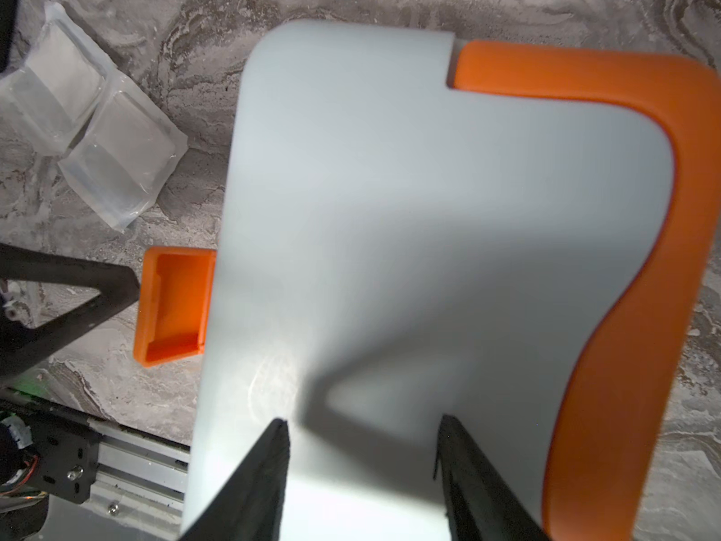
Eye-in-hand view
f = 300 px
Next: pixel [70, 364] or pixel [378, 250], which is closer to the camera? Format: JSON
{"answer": "pixel [378, 250]"}
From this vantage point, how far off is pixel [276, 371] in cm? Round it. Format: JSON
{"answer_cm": 11}
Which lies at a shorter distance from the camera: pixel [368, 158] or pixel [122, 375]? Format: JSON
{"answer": "pixel [368, 158]"}
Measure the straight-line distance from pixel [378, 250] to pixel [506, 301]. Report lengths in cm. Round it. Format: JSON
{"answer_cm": 4}
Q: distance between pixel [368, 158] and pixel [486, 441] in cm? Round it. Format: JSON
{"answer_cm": 9}
